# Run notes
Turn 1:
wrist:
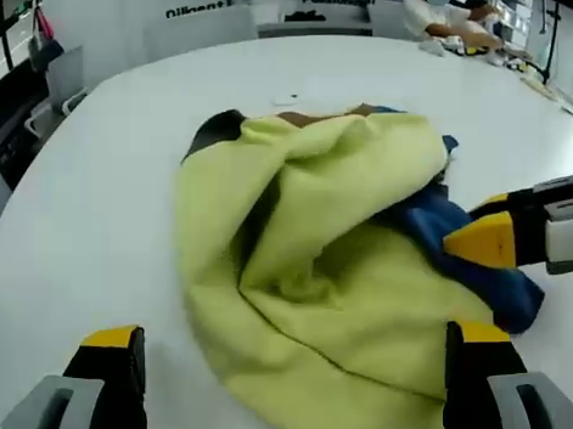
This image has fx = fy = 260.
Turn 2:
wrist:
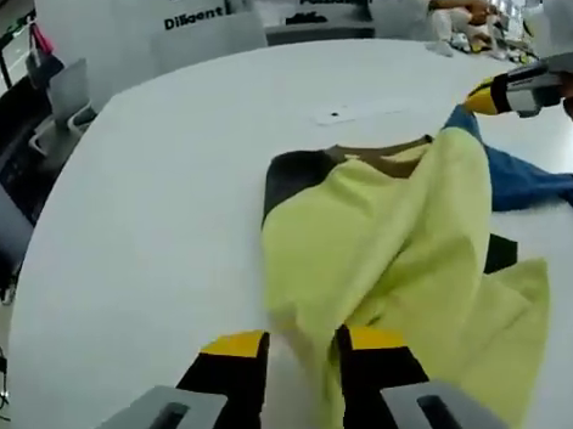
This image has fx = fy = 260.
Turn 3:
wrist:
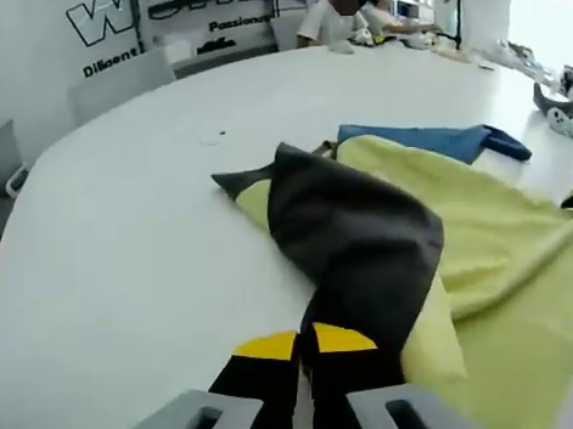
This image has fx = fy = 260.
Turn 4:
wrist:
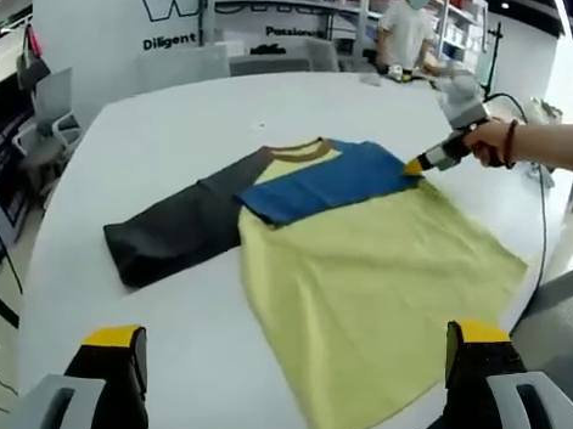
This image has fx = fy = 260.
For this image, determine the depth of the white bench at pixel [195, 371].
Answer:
The white bench at pixel [195, 371] sits about 18.2 cm away.
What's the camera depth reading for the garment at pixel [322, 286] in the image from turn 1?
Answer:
The depth is 12.8 cm.
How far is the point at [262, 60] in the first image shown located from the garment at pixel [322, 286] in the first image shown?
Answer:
roughly 53.3 cm
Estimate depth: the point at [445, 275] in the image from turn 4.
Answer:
26.3 cm.
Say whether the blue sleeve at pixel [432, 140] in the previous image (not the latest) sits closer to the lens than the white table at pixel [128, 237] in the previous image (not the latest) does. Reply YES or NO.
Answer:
NO
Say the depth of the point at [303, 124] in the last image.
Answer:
I'd estimate 57.2 cm.
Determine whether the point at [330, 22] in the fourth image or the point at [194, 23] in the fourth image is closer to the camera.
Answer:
The point at [194, 23] in the fourth image is closer to the camera.
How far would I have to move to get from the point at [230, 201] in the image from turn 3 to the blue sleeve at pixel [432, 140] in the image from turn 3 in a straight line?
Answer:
Estimated: 26.7 cm.
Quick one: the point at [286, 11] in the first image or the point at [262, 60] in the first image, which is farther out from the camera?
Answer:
Farther: the point at [286, 11] in the first image
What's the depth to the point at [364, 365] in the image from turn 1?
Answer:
Roughly 10.1 cm.
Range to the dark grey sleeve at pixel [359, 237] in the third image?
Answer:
Estimated at 14.3 cm.
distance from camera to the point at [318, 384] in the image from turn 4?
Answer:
Close to 18.0 cm.
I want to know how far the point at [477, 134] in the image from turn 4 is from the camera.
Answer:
Approximately 28.3 cm.
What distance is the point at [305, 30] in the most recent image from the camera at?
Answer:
Its depth is about 243.6 cm.
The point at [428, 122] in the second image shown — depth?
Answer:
31.3 cm or so.
